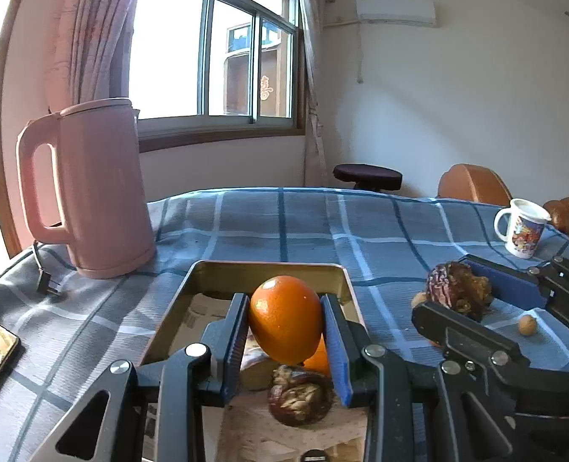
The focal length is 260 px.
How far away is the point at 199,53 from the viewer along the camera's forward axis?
119.4cm

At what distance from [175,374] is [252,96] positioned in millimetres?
1953

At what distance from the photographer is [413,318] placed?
104 mm

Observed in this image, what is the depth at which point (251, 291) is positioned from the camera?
0.263 m

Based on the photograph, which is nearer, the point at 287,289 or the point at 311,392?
the point at 287,289

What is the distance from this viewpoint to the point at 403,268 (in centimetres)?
32.0

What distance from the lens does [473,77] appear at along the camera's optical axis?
1.615 meters

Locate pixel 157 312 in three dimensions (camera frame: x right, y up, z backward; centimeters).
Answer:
(-12.9, -8.3, -23.3)

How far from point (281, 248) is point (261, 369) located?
0.224 meters

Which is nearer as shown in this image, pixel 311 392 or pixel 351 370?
pixel 351 370

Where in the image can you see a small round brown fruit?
(527,325)

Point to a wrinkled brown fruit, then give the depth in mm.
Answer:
(300,397), 131 mm

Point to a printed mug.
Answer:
(522, 228)

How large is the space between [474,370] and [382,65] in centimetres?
271.9

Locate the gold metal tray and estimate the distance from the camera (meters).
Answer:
(267, 269), 0.252 meters

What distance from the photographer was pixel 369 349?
0.250ft

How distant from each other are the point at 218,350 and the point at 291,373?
0.302 ft

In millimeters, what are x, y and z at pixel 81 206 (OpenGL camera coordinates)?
(-247, 31, -246)

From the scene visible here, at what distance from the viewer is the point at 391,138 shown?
89.67 inches

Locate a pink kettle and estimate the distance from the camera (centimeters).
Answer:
[90,192], 24.7 centimeters

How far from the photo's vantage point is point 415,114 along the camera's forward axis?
206.6 cm

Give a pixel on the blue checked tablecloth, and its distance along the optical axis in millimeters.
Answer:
[301, 221], 405 millimeters

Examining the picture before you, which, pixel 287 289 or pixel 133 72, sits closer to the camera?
pixel 287 289
